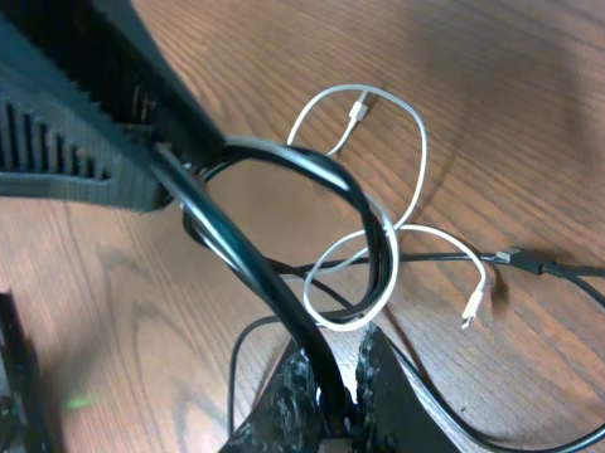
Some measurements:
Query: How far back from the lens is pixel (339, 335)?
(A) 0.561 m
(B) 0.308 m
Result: B
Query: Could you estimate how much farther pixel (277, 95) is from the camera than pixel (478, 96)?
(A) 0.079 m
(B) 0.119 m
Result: B
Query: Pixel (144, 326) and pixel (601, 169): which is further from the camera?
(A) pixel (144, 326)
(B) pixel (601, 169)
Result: A
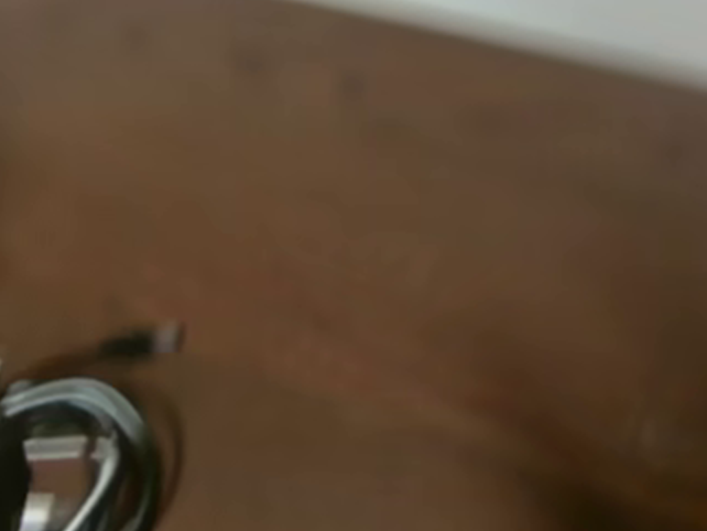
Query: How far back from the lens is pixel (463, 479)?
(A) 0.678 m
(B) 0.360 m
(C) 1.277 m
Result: B
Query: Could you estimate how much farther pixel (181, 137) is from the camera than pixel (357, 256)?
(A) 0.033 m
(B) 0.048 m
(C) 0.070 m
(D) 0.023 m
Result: C
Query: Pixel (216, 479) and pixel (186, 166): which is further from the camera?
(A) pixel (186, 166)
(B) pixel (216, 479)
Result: A
